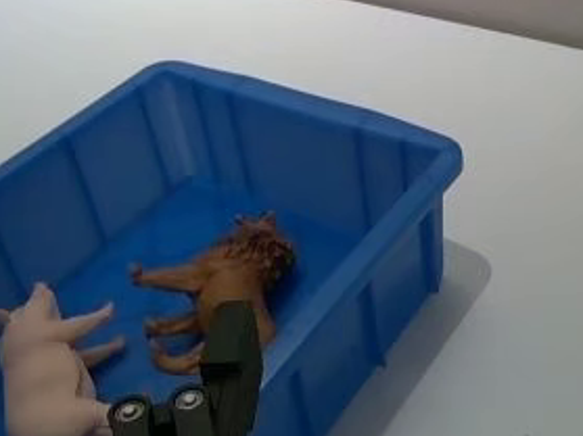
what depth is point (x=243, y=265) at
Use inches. about 15 inches
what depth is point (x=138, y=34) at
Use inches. about 24 inches
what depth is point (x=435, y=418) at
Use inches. about 13 inches
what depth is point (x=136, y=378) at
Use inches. about 15 inches
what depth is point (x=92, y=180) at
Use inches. about 16 inches
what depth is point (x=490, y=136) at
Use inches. about 18 inches
